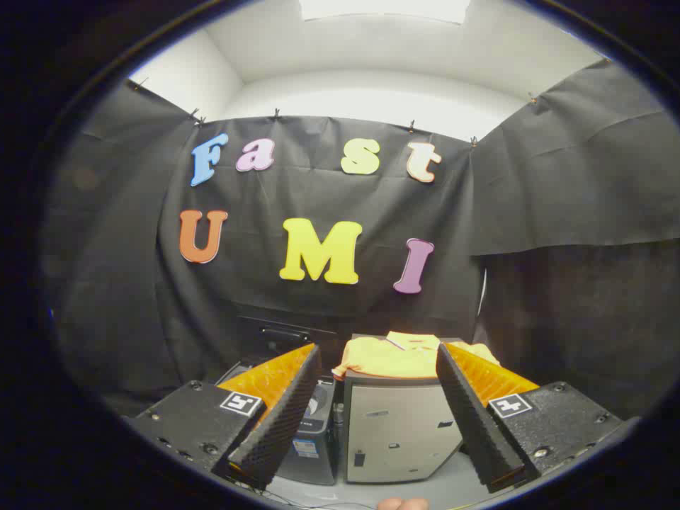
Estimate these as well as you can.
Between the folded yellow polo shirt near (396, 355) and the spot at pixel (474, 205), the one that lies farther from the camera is the spot at pixel (474, 205).
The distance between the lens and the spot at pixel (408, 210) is 104.6 cm.
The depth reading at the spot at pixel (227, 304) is 107.2 cm.
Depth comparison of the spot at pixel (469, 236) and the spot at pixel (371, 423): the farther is the spot at pixel (469, 236).
